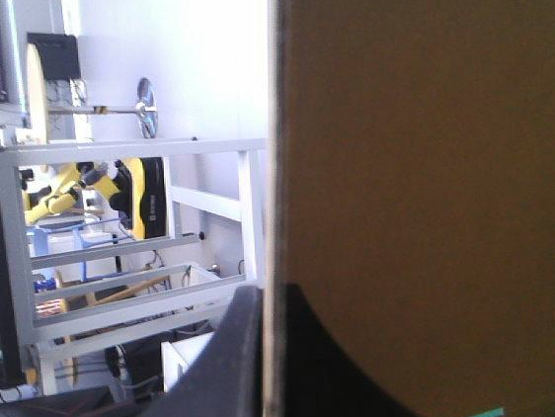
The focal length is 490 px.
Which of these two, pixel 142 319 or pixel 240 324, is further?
pixel 142 319

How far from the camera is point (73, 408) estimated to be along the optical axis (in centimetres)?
166.8

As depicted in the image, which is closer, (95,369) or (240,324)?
(240,324)

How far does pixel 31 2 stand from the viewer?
5.776 m

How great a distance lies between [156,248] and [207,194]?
746 mm

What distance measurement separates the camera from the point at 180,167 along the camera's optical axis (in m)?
3.254

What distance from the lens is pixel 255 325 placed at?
0.097m

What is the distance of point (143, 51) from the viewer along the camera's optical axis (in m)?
3.677

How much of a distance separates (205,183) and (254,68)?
88.1 centimetres

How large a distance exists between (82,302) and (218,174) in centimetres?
133.4

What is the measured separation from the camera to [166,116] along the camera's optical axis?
11.129ft

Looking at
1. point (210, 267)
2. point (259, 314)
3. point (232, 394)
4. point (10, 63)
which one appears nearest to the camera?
point (232, 394)

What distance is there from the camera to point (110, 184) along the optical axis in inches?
160.09

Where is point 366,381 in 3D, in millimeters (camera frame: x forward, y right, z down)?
(78, 14, 27)

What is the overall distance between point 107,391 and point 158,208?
1.978 meters

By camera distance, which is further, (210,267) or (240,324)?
(210,267)

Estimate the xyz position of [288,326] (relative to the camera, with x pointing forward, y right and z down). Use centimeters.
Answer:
(9.6, 0.2, 2.3)

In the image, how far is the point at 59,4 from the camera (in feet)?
19.575

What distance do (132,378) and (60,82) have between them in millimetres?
4678

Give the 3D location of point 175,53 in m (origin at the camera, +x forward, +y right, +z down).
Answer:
(3.122, -0.661, -1.001)

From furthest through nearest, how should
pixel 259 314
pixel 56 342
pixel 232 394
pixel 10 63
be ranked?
pixel 10 63 → pixel 56 342 → pixel 259 314 → pixel 232 394

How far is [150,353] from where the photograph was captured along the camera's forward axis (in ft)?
7.775

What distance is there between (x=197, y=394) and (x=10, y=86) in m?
6.802
